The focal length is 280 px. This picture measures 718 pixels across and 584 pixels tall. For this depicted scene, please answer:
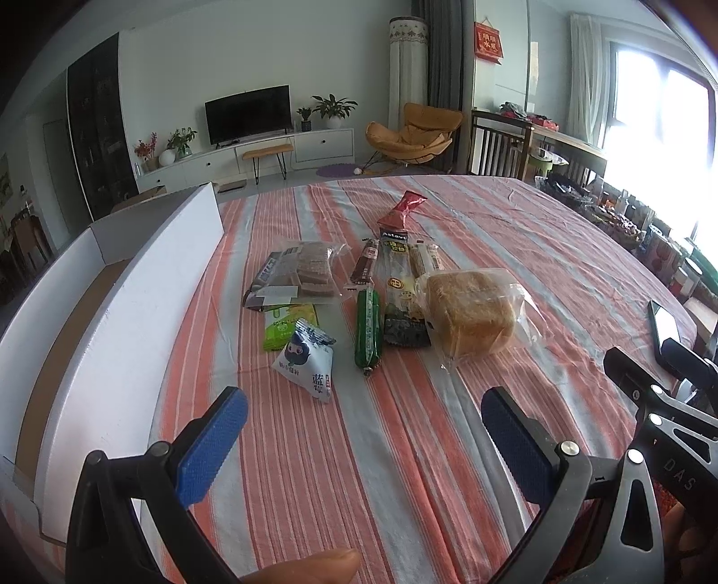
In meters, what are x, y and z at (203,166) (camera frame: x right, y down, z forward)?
(-1.574, -1.403, 2.133)

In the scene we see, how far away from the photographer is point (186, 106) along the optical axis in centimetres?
177.4

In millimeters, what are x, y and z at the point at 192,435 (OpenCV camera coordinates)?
(-54, 40, 69)

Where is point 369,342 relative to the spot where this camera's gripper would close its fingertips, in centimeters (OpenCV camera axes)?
(0.6, -0.7, 9.3)

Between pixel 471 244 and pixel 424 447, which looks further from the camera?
pixel 471 244

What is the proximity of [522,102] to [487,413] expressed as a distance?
3.153 metres

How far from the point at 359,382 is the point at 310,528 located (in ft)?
0.406

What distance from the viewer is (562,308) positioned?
0.926 ft

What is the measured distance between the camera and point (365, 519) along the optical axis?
0.140 metres

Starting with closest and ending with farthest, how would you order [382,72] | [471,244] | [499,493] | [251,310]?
[499,493] < [251,310] < [471,244] < [382,72]

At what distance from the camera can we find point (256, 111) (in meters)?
2.059

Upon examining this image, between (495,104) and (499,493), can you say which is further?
(495,104)

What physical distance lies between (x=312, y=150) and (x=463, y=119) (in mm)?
1473

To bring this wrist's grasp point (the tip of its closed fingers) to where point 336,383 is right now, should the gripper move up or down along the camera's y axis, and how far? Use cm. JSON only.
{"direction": "down", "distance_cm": 2.6}

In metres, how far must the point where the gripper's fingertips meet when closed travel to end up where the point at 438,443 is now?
0.098

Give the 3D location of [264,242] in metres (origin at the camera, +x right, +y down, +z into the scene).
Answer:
(-0.150, -0.102, 0.398)

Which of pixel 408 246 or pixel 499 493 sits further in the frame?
pixel 408 246

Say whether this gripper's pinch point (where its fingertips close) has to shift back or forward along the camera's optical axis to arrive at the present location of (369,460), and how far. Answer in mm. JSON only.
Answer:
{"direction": "forward", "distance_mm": 42}

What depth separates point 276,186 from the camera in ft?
7.043

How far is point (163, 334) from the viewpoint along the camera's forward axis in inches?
8.92

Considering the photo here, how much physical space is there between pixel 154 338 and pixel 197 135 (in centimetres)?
294.8

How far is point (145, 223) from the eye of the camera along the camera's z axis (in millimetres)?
351

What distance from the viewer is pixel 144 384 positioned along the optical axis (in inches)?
7.05

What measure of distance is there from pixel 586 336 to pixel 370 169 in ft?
7.425

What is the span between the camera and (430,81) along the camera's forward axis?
77.68 inches

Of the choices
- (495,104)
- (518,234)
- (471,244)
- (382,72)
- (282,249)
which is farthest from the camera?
(382,72)

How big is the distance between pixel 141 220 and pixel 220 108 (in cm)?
259.8
